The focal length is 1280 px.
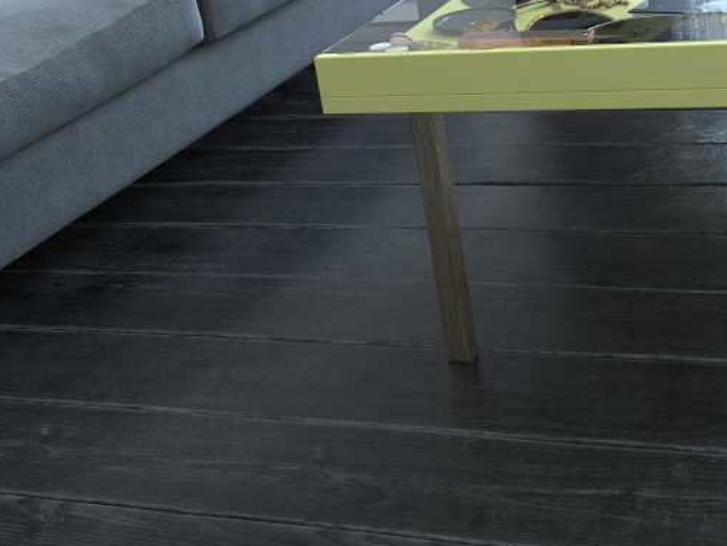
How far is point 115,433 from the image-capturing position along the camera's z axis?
155cm

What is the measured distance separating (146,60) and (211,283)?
1.34 ft

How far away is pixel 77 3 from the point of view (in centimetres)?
204

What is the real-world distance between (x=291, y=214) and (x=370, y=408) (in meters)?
0.65

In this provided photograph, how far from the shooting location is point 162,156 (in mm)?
2171

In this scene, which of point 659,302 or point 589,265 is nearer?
point 659,302

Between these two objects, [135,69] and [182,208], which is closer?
[135,69]

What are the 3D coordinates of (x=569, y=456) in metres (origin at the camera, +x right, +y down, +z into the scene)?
(0.21, 0.19, 1.34)

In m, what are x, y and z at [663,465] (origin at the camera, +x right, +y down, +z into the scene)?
(0.30, 0.19, 1.29)

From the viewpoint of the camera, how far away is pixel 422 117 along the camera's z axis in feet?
4.68

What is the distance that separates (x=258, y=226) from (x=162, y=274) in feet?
0.63

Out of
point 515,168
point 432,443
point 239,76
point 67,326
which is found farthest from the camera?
point 239,76

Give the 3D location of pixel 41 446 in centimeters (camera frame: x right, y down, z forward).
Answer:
(-36, 19, 156)

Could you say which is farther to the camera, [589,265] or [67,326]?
[67,326]

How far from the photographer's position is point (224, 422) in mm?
1528

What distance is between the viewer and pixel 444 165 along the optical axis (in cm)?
146

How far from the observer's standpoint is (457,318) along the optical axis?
1.53 m

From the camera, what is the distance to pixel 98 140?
6.62 ft

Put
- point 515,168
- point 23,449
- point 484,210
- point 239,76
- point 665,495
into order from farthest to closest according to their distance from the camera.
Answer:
point 239,76
point 515,168
point 484,210
point 23,449
point 665,495

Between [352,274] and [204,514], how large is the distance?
540 millimetres

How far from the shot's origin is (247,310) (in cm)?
178

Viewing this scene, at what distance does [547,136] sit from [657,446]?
99cm

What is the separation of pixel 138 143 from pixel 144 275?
0.86 feet
